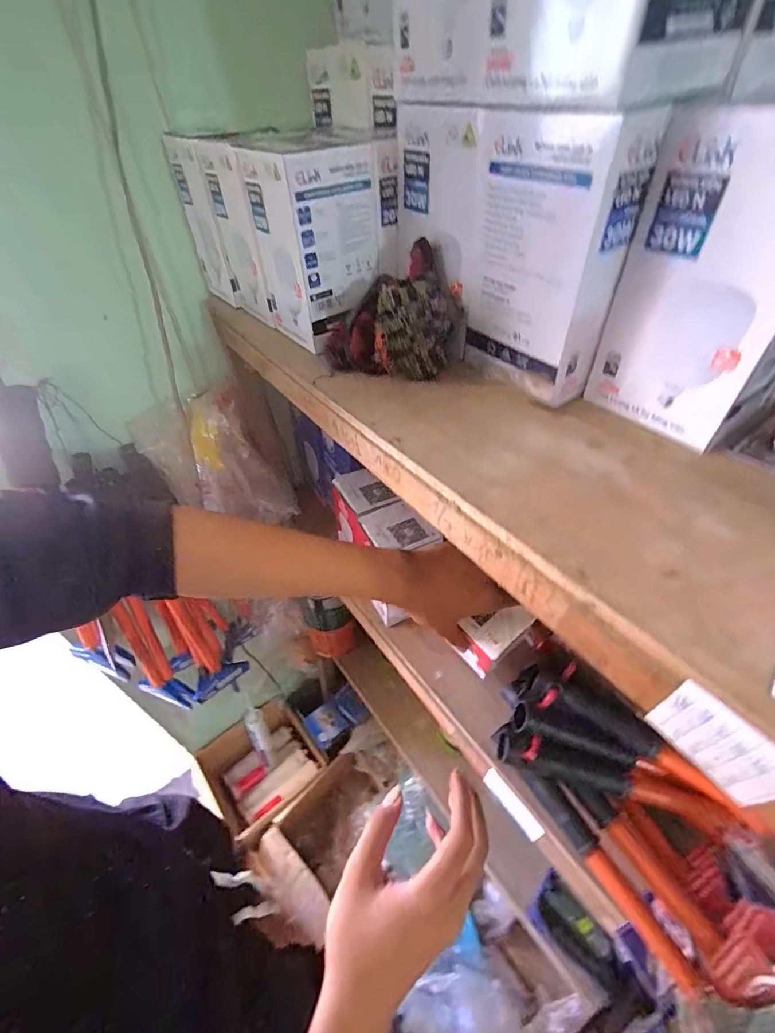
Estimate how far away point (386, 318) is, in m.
0.34
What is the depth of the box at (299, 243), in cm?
40.1
